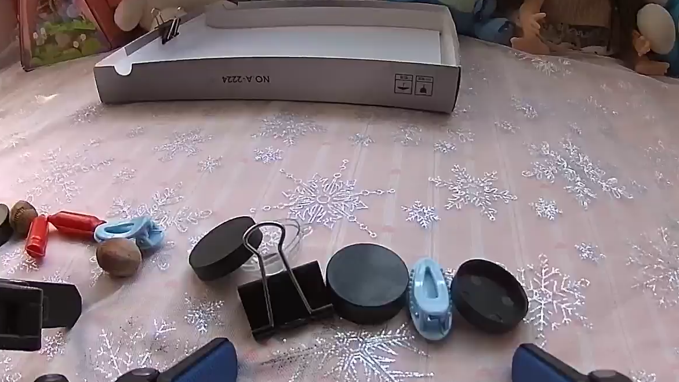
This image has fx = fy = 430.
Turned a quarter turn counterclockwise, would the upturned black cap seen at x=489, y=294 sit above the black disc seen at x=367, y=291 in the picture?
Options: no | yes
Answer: yes
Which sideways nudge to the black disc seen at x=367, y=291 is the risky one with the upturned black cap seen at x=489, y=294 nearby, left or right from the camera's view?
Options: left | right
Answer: right
